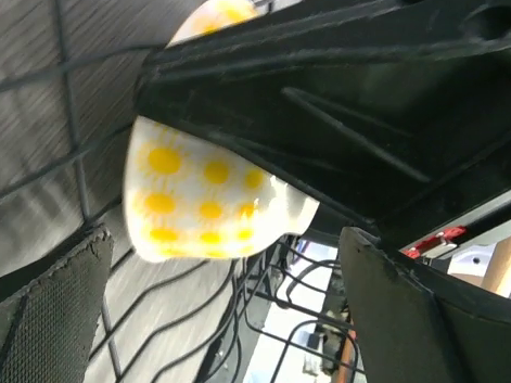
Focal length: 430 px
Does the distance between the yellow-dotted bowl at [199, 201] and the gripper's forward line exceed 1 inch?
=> no
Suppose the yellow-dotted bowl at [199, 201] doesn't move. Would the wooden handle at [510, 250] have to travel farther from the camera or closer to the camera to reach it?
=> closer
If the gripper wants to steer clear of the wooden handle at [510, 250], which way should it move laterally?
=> left
